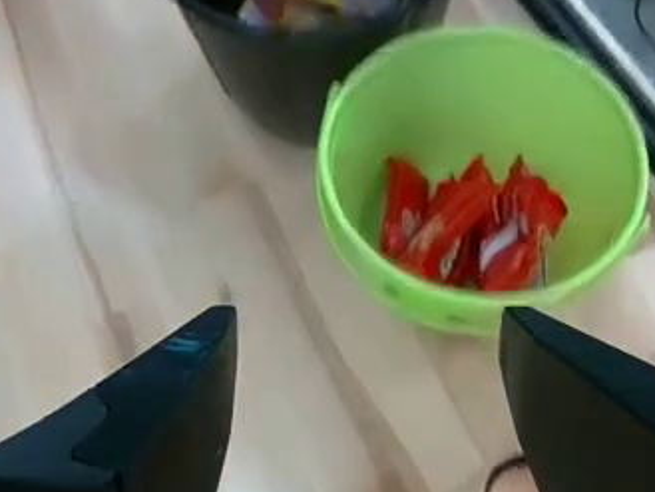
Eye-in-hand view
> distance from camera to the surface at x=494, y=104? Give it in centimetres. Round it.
36
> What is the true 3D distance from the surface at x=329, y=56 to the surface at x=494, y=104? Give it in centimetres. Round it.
10
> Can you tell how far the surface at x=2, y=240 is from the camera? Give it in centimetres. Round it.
42
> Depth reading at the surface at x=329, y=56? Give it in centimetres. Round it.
32
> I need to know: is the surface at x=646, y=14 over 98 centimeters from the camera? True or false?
true
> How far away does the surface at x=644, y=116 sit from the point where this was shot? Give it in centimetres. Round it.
41
